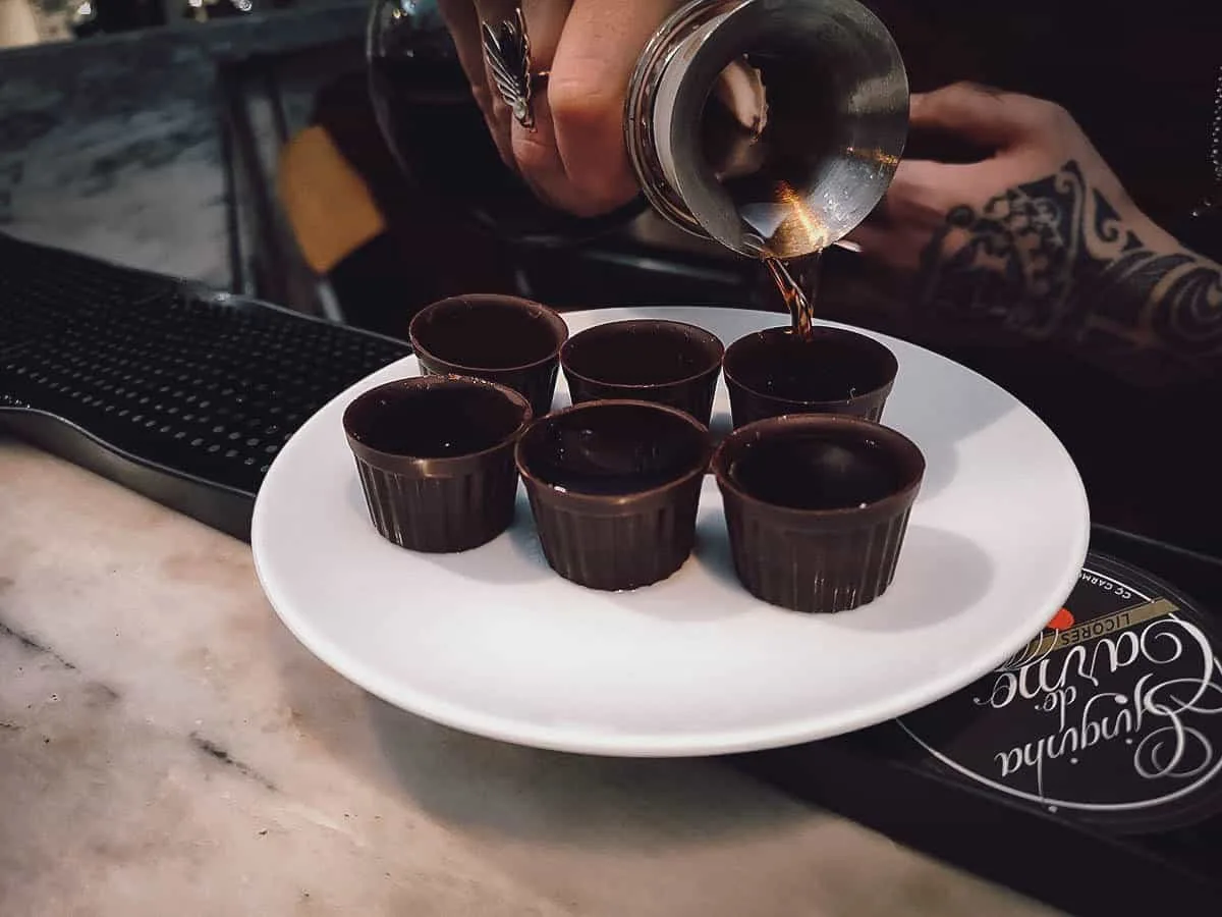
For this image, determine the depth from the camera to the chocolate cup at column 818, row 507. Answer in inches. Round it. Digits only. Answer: 12
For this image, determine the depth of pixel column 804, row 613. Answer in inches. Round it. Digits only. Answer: 11
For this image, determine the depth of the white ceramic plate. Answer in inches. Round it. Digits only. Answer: 12
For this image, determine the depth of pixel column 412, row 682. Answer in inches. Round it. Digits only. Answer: 11
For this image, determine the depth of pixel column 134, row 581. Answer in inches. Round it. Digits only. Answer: 14
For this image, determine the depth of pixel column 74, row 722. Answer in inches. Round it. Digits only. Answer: 12
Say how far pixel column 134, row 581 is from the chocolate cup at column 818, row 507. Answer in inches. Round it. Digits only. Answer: 6
